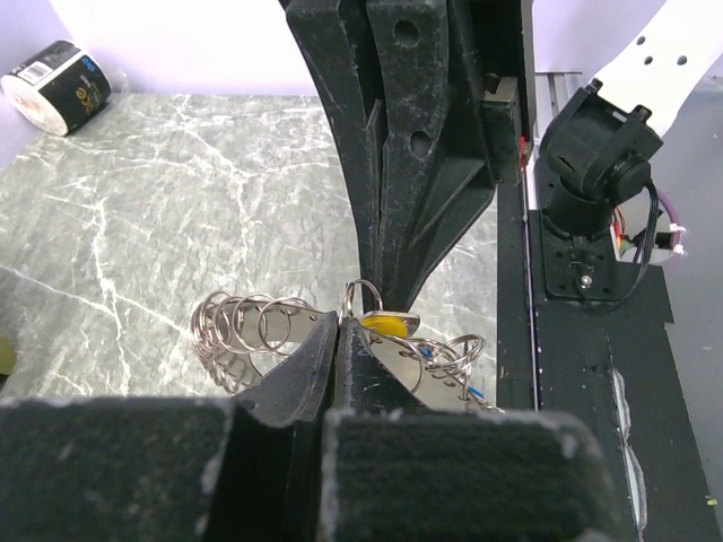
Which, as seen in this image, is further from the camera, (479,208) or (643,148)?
(643,148)

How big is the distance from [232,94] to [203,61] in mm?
77

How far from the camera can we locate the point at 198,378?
42.3 cm

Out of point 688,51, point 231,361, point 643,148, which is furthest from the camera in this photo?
point 643,148

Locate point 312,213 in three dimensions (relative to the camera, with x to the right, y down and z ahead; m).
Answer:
(-0.057, -0.072, 0.533)

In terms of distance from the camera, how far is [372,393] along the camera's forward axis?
8.3cm

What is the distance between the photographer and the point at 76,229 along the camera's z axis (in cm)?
55.7

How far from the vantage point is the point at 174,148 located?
2.080 ft

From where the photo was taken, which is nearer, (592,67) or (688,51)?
(688,51)

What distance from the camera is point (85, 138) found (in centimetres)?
67.0

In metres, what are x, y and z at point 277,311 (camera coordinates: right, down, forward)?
(-0.030, 0.014, 0.161)

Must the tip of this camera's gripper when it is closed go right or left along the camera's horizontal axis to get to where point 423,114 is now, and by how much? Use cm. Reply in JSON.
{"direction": "right", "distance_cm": 2.5}

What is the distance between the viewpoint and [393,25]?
0.381 feet

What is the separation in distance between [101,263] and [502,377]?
46.4 cm

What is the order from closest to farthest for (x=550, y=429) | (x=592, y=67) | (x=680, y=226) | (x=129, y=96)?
(x=550, y=429)
(x=680, y=226)
(x=592, y=67)
(x=129, y=96)

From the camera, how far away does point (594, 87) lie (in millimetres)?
363

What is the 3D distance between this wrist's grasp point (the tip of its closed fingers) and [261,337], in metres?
0.033

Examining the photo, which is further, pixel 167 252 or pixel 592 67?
pixel 592 67

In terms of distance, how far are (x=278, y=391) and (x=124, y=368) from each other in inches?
16.56

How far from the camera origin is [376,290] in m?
0.168

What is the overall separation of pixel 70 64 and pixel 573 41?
0.716 meters

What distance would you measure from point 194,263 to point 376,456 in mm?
512

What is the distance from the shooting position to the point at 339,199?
542 millimetres

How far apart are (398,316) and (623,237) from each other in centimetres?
40.4

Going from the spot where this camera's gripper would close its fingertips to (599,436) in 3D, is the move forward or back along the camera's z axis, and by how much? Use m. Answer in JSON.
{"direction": "forward", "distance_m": 0.207}

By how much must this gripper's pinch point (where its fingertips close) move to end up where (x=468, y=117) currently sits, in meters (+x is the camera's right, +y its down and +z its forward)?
(0.043, -0.071, 0.001)

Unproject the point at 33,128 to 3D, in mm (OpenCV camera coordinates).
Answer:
(-509, -227, 681)
